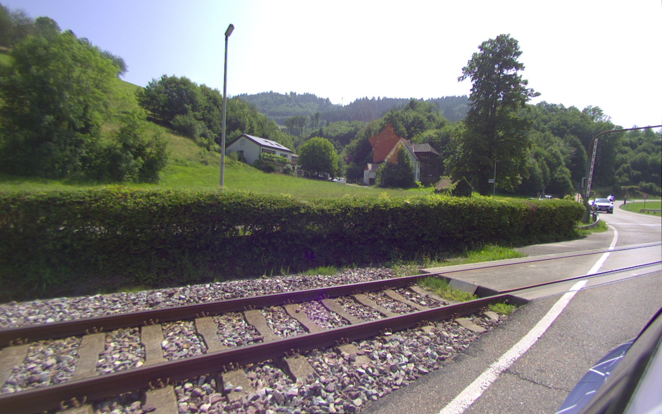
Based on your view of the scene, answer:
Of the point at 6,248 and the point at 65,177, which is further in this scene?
the point at 65,177

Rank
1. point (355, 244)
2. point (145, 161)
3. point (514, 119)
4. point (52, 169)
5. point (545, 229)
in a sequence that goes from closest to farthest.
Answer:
point (355, 244) → point (545, 229) → point (52, 169) → point (145, 161) → point (514, 119)

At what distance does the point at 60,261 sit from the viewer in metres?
5.81

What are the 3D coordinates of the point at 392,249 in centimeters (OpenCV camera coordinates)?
(178, 119, 917)

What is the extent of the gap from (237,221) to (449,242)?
252 inches

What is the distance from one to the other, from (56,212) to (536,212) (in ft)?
45.0

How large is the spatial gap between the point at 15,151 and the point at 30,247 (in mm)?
40812

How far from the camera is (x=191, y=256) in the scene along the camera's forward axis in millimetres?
6876

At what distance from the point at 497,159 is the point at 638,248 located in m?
49.8

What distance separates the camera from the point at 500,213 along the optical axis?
457 inches

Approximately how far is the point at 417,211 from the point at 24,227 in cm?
814

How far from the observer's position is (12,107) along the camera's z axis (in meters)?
34.8

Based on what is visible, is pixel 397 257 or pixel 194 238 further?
pixel 397 257

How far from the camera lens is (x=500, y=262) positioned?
26.1 ft

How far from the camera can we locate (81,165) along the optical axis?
39186 millimetres

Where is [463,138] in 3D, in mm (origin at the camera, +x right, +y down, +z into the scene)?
(26570, -12118, 66555)

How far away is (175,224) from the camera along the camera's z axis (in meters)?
6.50

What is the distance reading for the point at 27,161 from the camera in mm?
35084

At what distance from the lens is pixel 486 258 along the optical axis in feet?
28.1

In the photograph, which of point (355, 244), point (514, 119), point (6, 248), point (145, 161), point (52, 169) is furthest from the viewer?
point (514, 119)

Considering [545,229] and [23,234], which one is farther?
[545,229]

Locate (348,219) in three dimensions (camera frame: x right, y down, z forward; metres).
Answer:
(0.52, 0.39, 8.22)

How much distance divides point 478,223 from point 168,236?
8.51 meters
